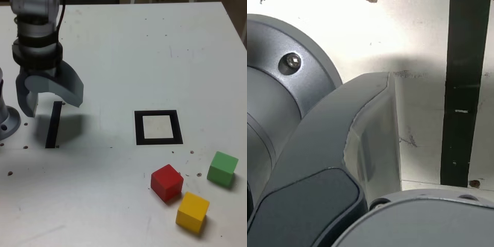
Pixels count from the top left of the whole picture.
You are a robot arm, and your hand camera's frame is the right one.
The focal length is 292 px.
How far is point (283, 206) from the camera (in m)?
0.069
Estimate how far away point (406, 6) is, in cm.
15.3
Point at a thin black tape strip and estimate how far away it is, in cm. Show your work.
Pixel: (464, 72)
Edges: (446, 75), (481, 79)
Size in the image = √((481 - 446)² + (79 - 75)²) = 35 px
Physical size ≈ 2.0 cm
Depth = focal length × physical size / size in the image = 292 × 2.0 / 35 = 16.7 cm
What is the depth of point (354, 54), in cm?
17.4
